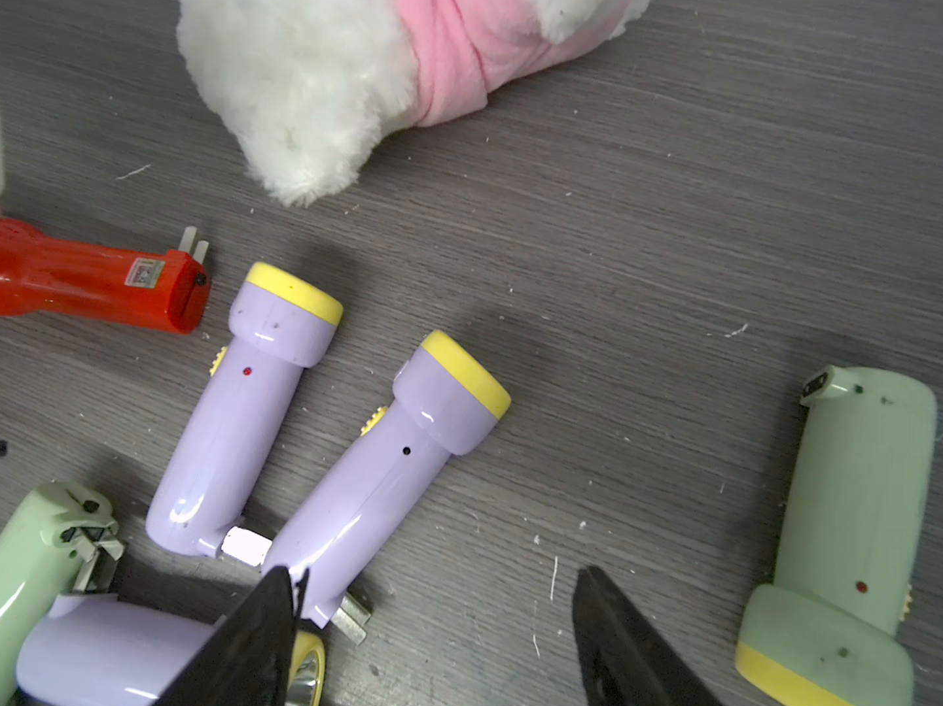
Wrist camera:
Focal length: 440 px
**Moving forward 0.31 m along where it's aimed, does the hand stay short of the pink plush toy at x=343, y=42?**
No

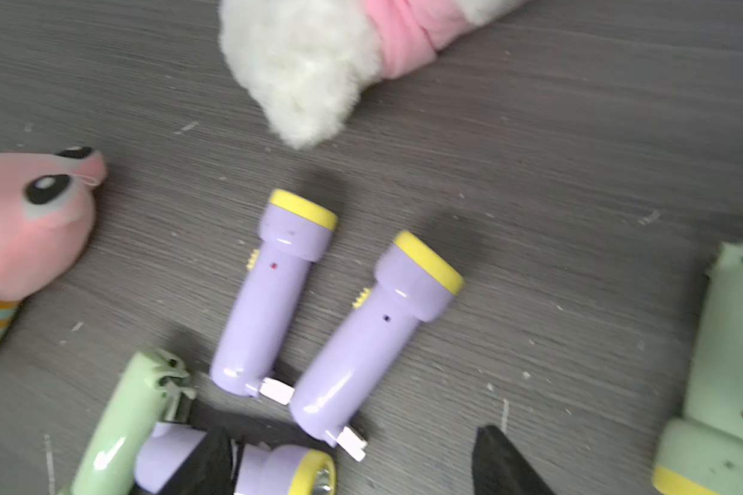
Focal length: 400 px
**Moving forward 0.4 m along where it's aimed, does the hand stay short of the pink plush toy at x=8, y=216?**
No

